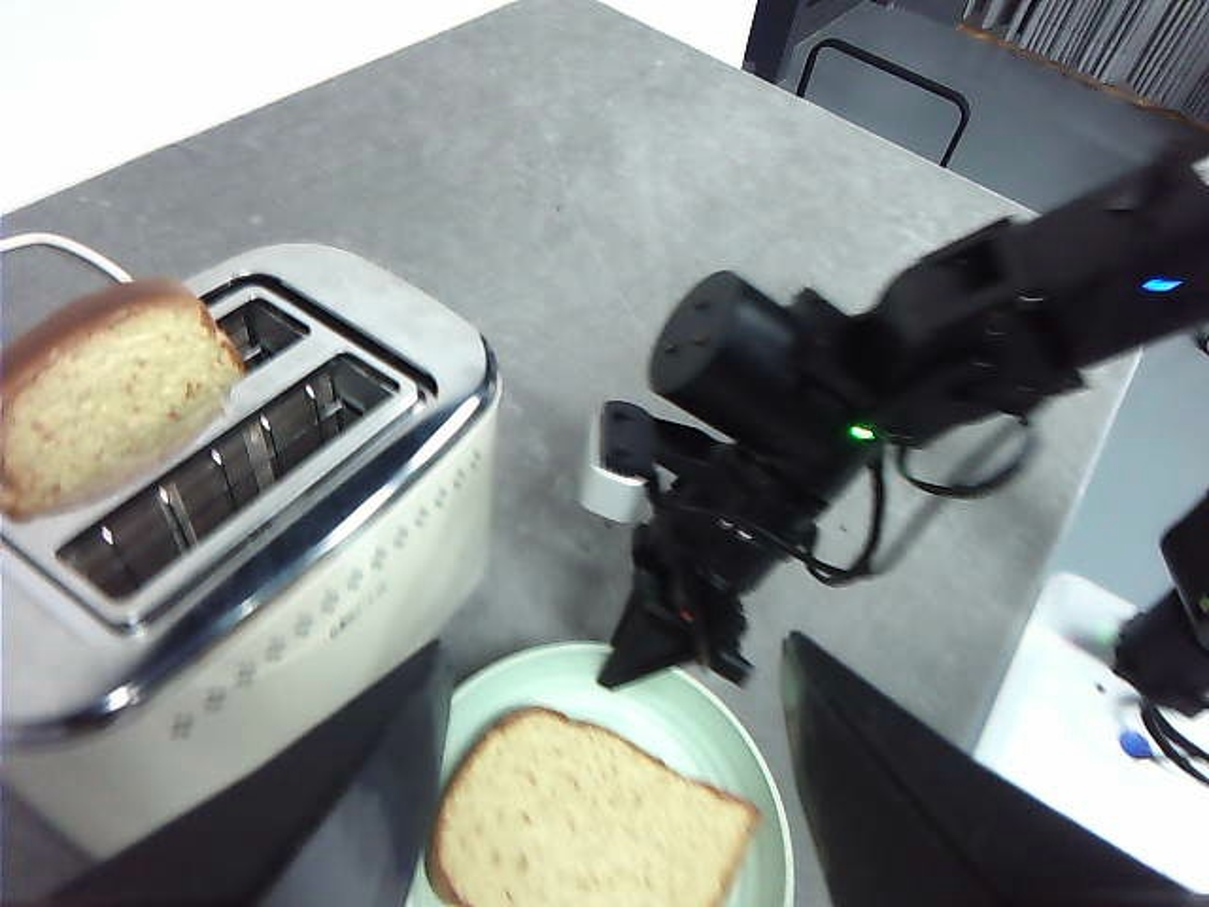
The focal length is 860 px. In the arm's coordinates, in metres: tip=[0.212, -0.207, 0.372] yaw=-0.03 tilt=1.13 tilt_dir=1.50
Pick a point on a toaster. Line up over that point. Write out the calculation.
Toaster: at (195, 615)
Spot straight below the gripper: below the picture
Error right in the picture: about -0.134 m
Error up in the picture: about 0.104 m
Picture right, in the arm's axes = (cos(yaw), sin(yaw)) = (cos(-0.03), sin(-0.03)) = (1.000, -0.030)
Picture up, in the arm's axes = (-sin(yaw), cos(yaw)) = (0.030, 1.000)
Move = error right * picture right + error up * picture up = -0.134 * (1.000, -0.030) + 0.104 * (0.030, 1.000) = (-0.131, 0.108) m
Target = tip + move = (0.212, -0.207) + (-0.131, 0.108) = (0.081, -0.099) m
Length of the move = sqrt((-0.131)^2 + 0.108^2) = 0.170 m
Lined up before moving (within 0.02 m)? 0.170 >= 0.02, so no
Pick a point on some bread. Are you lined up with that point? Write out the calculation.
Bread: at (133, 367)
Spot straight below the gripper: below the picture
Error right in the picture: about -0.180 m
Error up in the picture: about 0.195 m
Picture right, in the arm's axes = (cos(yaw), sin(yaw)) = (cos(-0.03), sin(-0.03)) = (1.000, -0.030)
Picture up, in the arm's axes = (-sin(yaw), cos(yaw)) = (0.030, 1.000)
Move = error right * picture right + error up * picture up = -0.180 * (1.000, -0.030) + 0.195 * (0.030, 1.000) = (-0.174, 0.200) m
Target = tip + move = (0.212, -0.207) + (-0.174, 0.200) = (0.038, -0.007) m
Length of the move = sqrt((-0.174)^2 + 0.200^2) = 0.265 m
Lined up (within 0.02 m)? 0.265 >= 0.02, so no
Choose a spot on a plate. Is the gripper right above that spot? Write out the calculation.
Plate: at (665, 713)
Spot straight below the gripper: below the picture
Error right in the picture: about 0.058 m
Error up in the picture: about 0.172 m
Picture right, in the arm's axes = (cos(yaw), sin(yaw)) = (cos(-0.03), sin(-0.03)) = (1.000, -0.030)
Picture up, in the arm's axes = (-sin(yaw), cos(yaw)) = (0.030, 1.000)
Move = error right * picture right + error up * picture up = 0.058 * (1.000, -0.030) + 0.172 * (0.030, 1.000) = (0.063, 0.170) m
Target = tip + move = (0.212, -0.207) + (0.063, 0.170) = (0.275, -0.037) m
Length of the move = sqrt(0.063^2 + 0.170^2) = 0.181 m
Lined up (within 0.02 m)? 0.181 >= 0.02, so no
